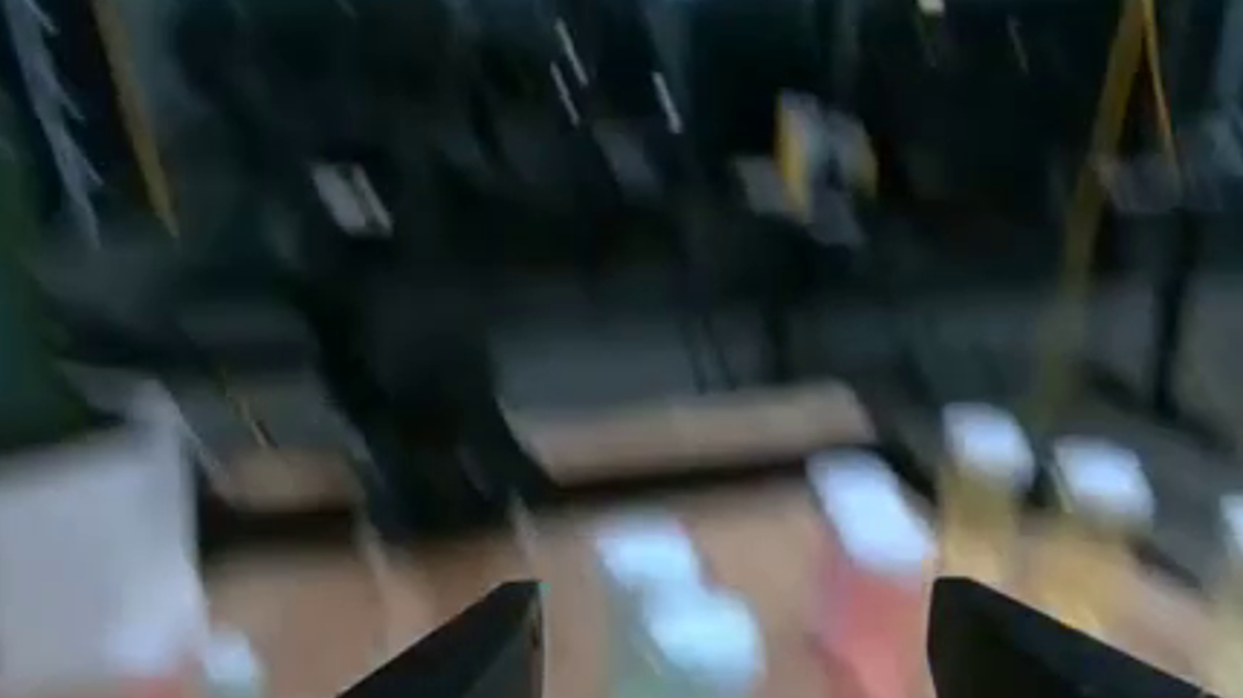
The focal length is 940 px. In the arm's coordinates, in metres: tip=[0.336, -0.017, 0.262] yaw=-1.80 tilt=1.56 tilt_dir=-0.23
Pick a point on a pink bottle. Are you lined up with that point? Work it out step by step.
Pink bottle: pixel (870, 606)
Spot straight below the gripper: below the picture
Offset right in the picture ≈ 0.050 m
Offset up in the picture ≈ 0.139 m
Picture right, in the arm's axes = (cos(yaw), sin(yaw)) = (cos(-1.80), sin(-1.80)) = (-0.227, -0.974)
Picture up, in the arm's axes = (-sin(yaw), cos(yaw)) = (0.974, -0.227)
Move = offset right × picture right + offset up × picture up = 0.050 × (-0.227, -0.974) + 0.139 × (0.974, -0.227) = (0.124, -0.080) m
Target = tip + move = (0.336, -0.017) + (0.124, -0.080) = (0.460, -0.097) m
Length of the move = √(0.124² + (-0.080)²) = 0.148 m
Lined up (within 0.02 m)? 0.148 ≥ 0.02, so no
